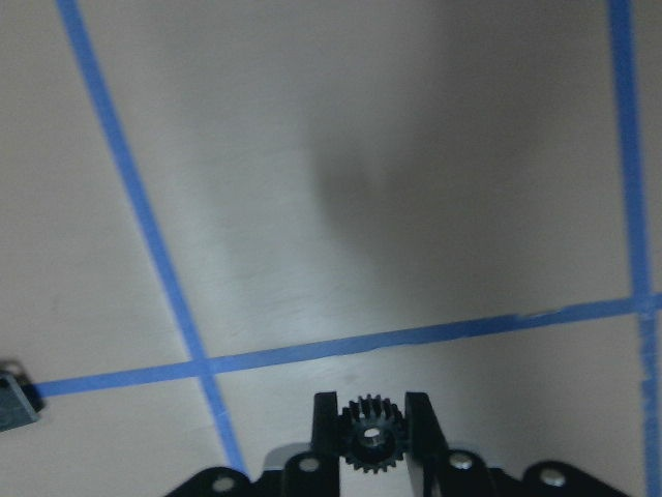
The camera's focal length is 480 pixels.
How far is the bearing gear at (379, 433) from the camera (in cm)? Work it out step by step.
Physical size ≈ 1.8 cm
Endpoints: (342, 436), (405, 431)
Size in the image = √((405 − 342)² + (436 − 431)²) = 63 px
Depth = focal length × physical size / size in the image = 480 × 1.8 / 63 = 13.7 cm
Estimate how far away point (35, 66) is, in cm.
22.7
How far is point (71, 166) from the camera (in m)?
0.241
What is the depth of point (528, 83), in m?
0.217
